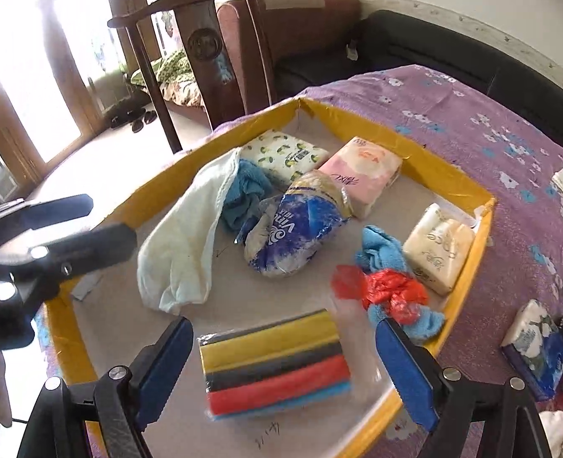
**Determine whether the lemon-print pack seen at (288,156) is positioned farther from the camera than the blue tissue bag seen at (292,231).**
Yes.

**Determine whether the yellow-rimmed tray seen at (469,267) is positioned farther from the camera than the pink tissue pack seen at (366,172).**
No.

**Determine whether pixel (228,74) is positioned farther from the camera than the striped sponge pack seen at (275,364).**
Yes.

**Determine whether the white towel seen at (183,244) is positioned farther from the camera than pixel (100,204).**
No.

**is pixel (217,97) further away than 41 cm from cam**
Yes.

